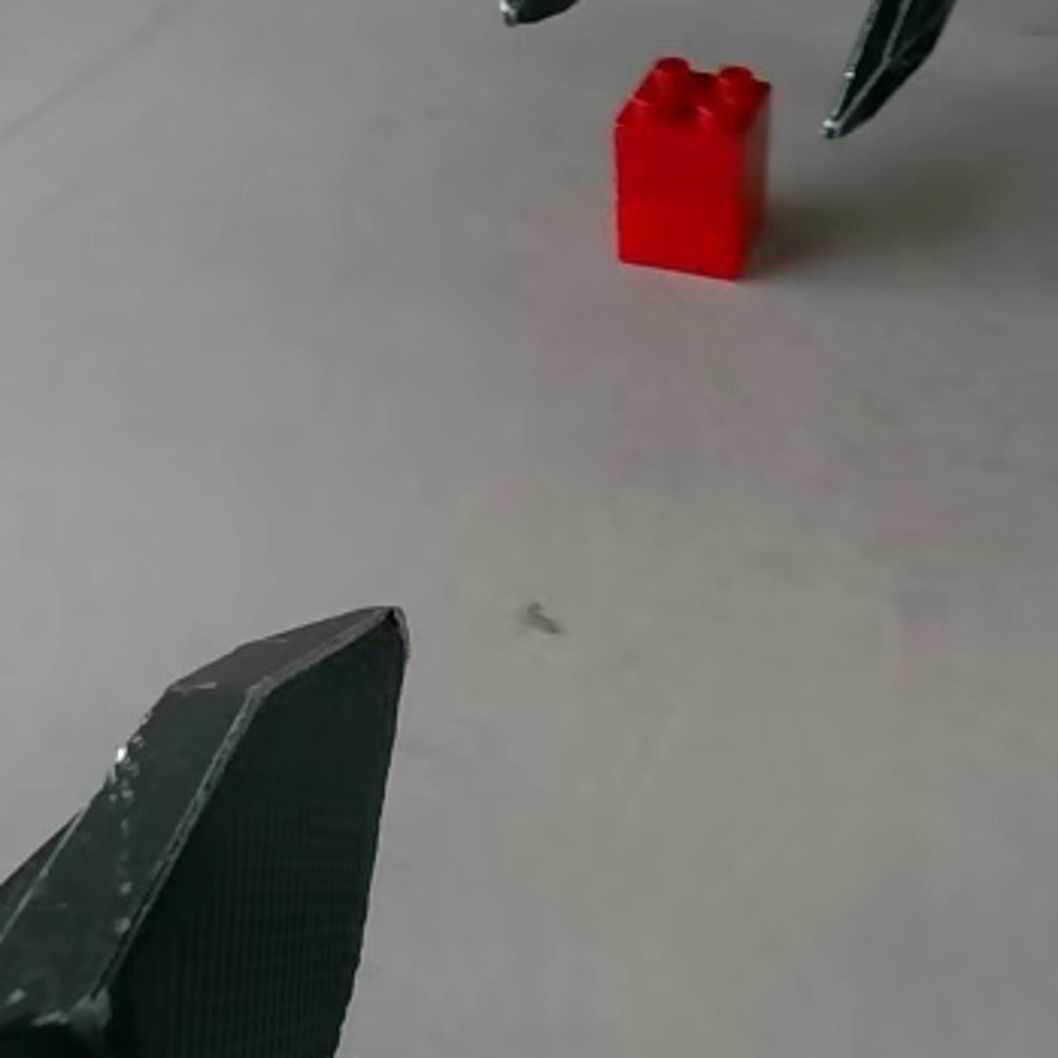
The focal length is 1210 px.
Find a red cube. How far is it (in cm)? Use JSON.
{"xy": [692, 165], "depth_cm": 27.1}
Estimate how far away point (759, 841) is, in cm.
18.0
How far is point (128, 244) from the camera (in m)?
0.291
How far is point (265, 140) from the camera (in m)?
0.328
